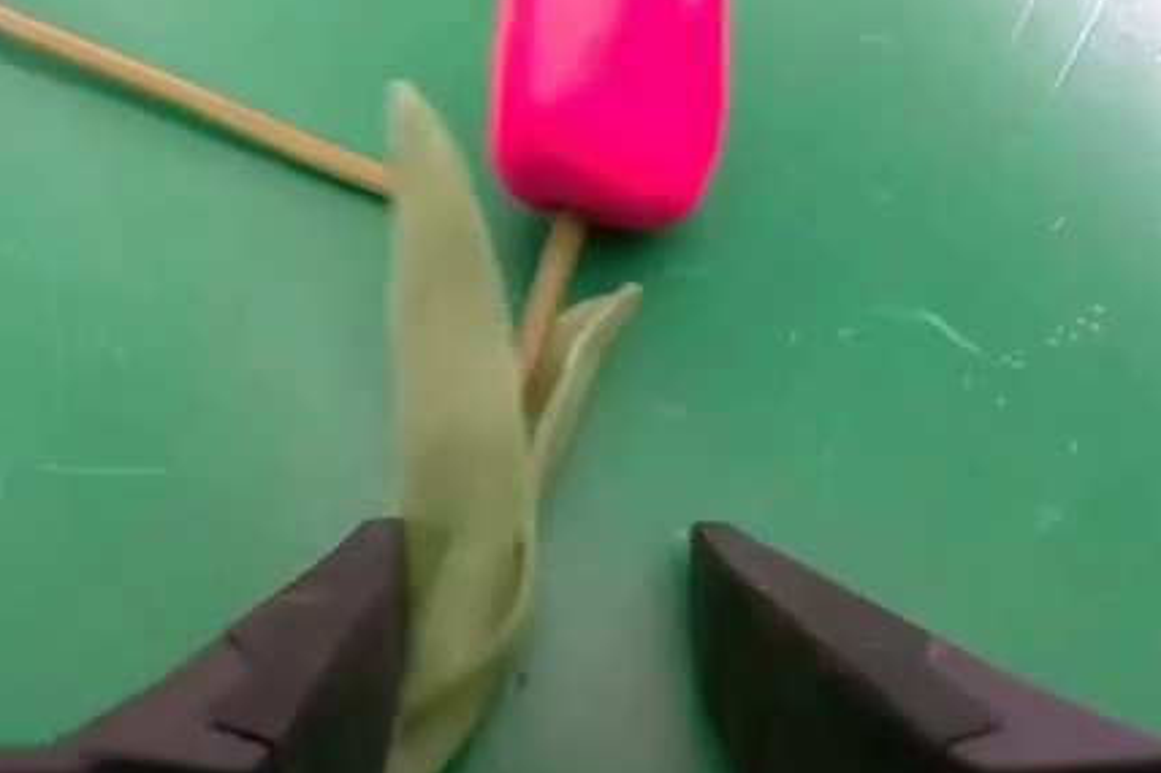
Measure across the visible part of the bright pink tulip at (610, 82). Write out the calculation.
True size ≈ 2.8 cm
Edges: (492, 82), (728, 82)
Size in the image = 728 − 492 = 236 px
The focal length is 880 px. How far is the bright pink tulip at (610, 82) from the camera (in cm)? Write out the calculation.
Distance from the camera = focal length × true size ÷ size in the image = 880 × 2.8 ÷ 236 = 10.4 cm
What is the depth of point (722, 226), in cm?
12.1
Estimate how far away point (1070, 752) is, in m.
0.055
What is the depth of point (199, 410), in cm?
11.2
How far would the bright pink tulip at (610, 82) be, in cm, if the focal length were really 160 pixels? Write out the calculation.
Distance from the camera = focal length × true size ÷ size in the image = 160 × 2.8 ÷ 236 = 1.9 cm
